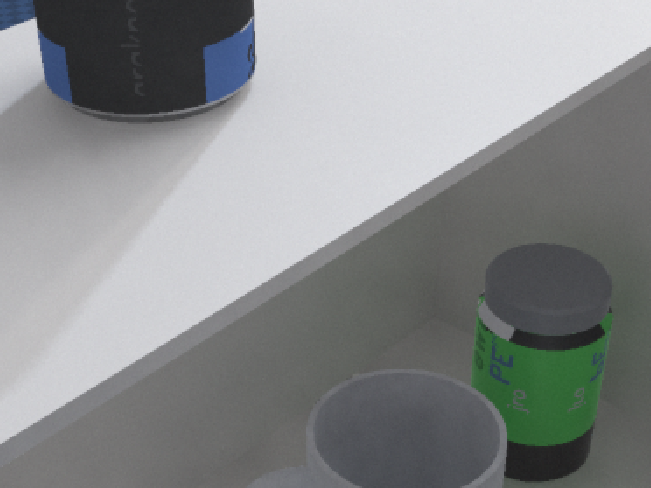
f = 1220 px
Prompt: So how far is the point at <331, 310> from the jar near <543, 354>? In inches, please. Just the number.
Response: 5.0

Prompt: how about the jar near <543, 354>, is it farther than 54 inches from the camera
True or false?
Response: false

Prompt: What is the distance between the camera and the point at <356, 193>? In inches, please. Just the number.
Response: 13.0

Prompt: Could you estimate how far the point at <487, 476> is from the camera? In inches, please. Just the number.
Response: 19.3

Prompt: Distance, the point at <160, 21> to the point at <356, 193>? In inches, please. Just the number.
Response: 2.9

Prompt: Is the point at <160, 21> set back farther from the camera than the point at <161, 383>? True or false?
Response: false

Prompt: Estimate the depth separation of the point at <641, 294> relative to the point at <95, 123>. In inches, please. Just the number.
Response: 9.8

